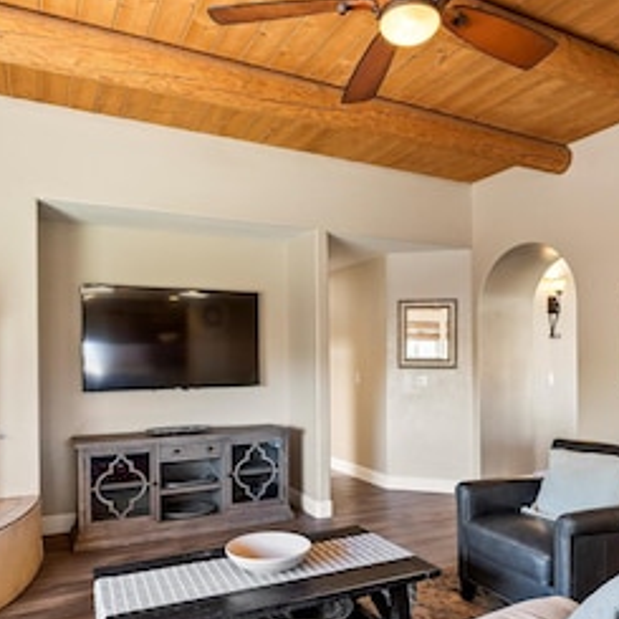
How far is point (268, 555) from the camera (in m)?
2.391
